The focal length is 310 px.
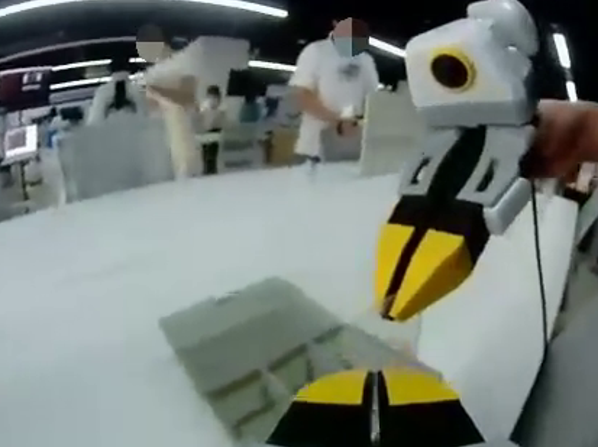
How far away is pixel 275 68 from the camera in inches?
170.54

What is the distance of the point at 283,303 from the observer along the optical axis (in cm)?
34.5

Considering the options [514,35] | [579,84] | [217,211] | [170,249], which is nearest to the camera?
[514,35]

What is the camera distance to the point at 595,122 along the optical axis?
14.2 centimetres

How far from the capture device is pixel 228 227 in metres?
0.668

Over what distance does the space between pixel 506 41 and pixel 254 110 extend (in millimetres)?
3700

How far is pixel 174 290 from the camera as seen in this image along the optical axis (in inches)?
16.91

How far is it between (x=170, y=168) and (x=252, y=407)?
1.210m

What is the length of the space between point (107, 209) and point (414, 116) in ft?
4.391

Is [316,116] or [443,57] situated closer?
[443,57]

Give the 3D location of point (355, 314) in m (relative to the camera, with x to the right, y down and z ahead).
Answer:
(0.071, 0.119, 0.384)

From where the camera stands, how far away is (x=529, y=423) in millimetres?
192

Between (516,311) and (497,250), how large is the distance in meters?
0.254

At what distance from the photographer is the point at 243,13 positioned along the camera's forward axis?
3.864m

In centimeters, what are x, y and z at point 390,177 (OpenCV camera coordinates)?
(39.1, -20.5, 128.9)

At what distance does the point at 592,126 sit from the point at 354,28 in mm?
1612

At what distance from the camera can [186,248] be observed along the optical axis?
22.30 inches

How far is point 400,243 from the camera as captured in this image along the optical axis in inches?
5.79

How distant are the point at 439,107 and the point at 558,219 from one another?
1.102 metres

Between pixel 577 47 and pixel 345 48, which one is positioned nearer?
pixel 345 48

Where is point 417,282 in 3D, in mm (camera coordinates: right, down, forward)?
(52, 27, 128)

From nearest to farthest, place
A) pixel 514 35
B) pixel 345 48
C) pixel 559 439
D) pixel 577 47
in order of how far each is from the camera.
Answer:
1. pixel 514 35
2. pixel 559 439
3. pixel 345 48
4. pixel 577 47

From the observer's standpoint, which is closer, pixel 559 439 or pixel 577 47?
pixel 559 439
